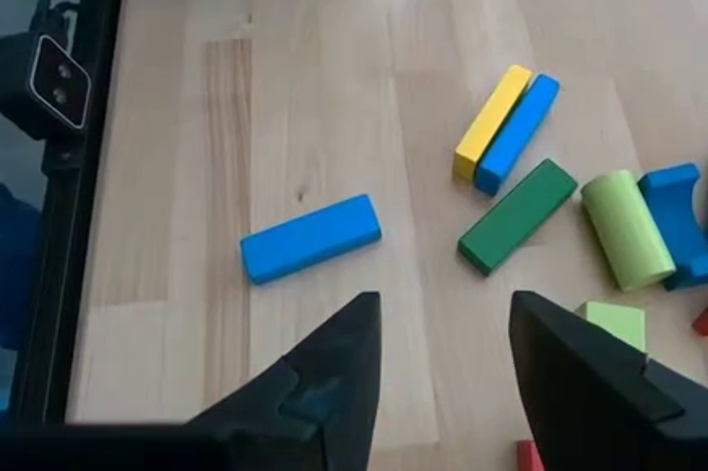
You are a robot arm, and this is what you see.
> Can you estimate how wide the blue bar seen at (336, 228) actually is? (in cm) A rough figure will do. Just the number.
3
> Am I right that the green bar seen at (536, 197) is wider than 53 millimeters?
nope
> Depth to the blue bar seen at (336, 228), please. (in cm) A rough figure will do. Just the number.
29
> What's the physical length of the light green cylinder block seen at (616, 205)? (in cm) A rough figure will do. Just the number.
6
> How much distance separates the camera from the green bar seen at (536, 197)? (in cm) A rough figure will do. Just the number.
29
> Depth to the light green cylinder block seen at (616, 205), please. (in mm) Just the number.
279
